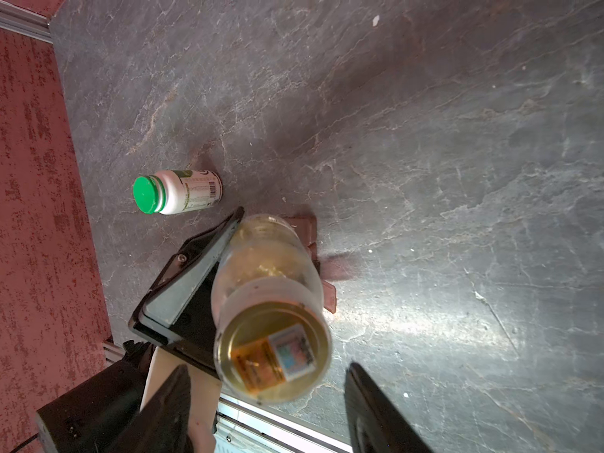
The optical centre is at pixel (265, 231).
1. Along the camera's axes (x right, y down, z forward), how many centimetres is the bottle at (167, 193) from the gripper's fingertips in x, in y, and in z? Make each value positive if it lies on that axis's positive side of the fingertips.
[-11.0, -9.0, 21.3]
